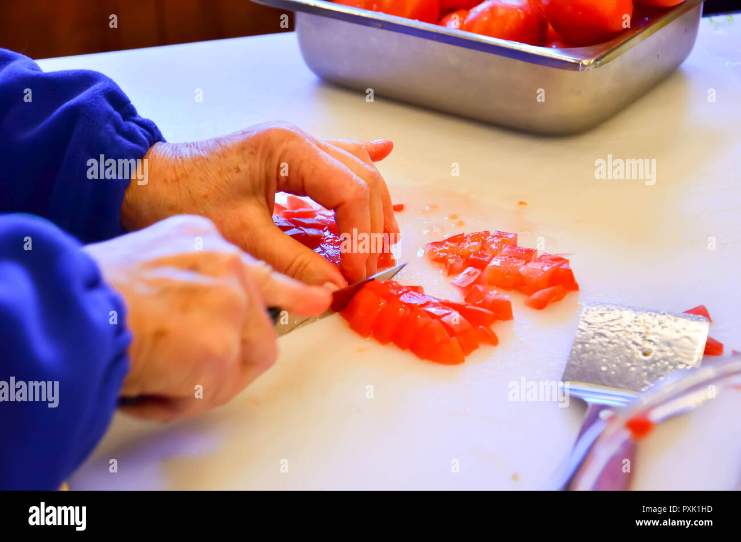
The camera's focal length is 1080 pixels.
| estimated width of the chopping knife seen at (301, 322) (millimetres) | 21 |
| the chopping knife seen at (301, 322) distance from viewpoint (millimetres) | 625 |
